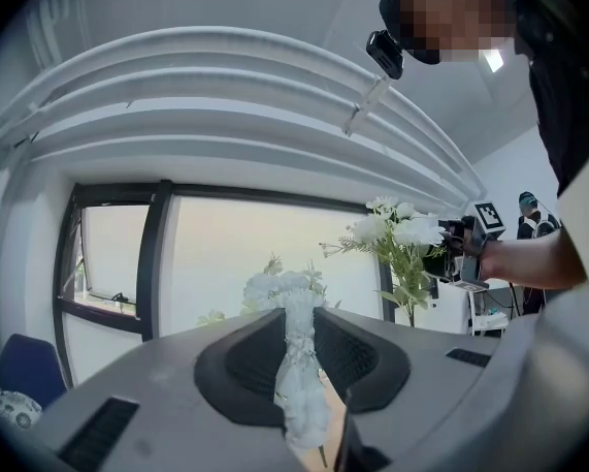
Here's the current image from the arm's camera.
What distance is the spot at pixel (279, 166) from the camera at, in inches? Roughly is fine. Approximately 32 in.
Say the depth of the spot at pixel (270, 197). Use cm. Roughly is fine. Depth: 103 cm.
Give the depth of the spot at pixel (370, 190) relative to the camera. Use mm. It's 1010 mm away.
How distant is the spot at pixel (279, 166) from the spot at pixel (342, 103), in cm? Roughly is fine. Close to 47 cm.
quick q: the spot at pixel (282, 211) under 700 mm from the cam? no
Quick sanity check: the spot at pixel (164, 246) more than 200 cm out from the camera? no
